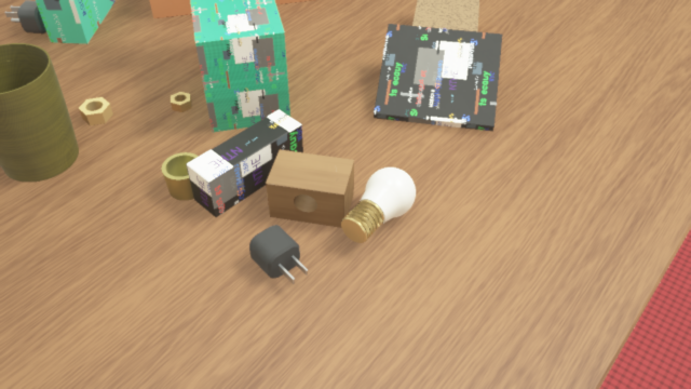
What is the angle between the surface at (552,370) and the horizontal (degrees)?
approx. 0 degrees
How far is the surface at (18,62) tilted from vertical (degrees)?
approx. 1 degree
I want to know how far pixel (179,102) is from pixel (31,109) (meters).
approx. 0.150 metres
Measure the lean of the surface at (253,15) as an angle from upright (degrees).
approx. 90 degrees
